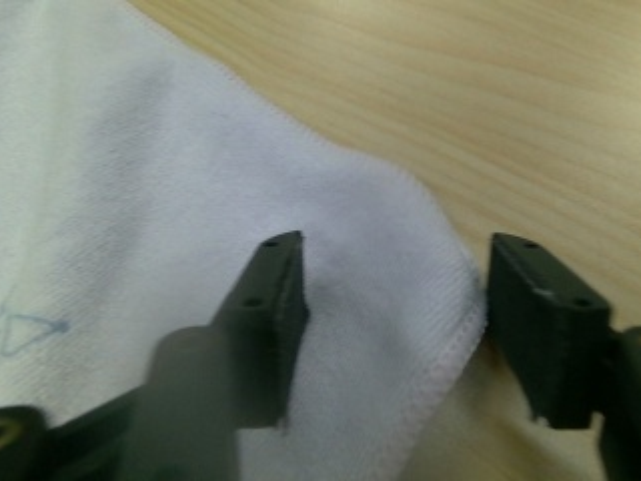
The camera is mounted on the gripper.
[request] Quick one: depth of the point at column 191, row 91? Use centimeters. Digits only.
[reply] 15.5
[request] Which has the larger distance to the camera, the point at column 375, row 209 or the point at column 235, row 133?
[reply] point at column 235, row 133
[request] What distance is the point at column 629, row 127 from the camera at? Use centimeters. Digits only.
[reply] 12.9
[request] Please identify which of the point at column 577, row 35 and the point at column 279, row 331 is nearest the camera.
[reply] point at column 279, row 331
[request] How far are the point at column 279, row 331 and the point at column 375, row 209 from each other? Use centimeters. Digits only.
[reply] 4.5
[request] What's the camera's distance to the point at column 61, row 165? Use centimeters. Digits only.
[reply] 14.3
